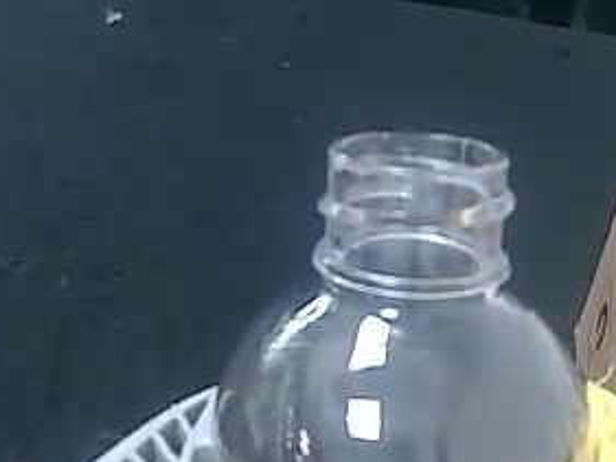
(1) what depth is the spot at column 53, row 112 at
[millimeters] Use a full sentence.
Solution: The spot at column 53, row 112 has a depth from the camera of 381 mm.
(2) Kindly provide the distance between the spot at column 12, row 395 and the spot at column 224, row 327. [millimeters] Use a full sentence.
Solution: The vector from the spot at column 12, row 395 to the spot at column 224, row 327 has a length of 62 mm.
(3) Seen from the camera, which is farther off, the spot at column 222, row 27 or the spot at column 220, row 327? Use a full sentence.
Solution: When the spot at column 222, row 27 and the spot at column 220, row 327 are compared by camera distance, the farther is the spot at column 222, row 27.
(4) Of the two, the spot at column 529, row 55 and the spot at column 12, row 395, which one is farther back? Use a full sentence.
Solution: Between the spot at column 529, row 55 and the spot at column 12, row 395, the greater distance from the camera belongs to the spot at column 529, row 55.
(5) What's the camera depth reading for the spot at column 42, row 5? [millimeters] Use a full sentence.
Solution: In camera coordinates, the spot at column 42, row 5 has a depth of 442 mm.
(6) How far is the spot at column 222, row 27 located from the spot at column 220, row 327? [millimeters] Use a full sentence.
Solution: The segment joining the spot at column 222, row 27 and the spot at column 220, row 327 has a length of 185 mm.
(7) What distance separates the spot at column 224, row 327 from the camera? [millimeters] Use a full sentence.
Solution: Seen from the camera, the spot at column 224, row 327 lies at a depth of 298 mm.
